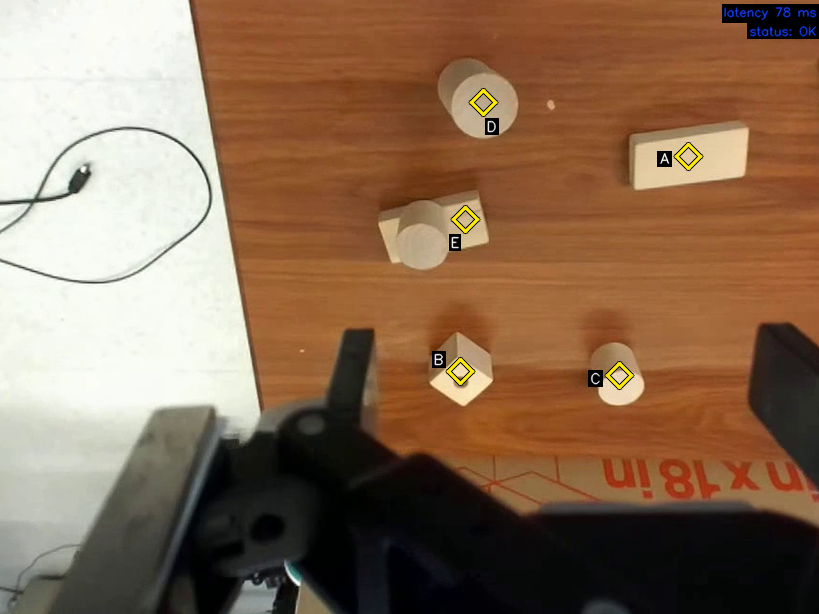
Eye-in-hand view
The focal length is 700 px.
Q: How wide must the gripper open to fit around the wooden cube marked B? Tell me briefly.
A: 0.040 metres, roughly.
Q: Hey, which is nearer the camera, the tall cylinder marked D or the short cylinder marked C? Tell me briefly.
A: The tall cylinder is nearer.
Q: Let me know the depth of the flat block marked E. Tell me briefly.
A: 0.403 metres, roughly.
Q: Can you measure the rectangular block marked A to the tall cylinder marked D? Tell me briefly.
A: Roughly 0.130 metres.
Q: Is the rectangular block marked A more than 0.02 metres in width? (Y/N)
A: Y.
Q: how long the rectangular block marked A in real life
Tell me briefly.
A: My estimate is 0.063 metres.
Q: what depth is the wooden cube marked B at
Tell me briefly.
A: The wooden cube marked B sits about 0.446 metres away.
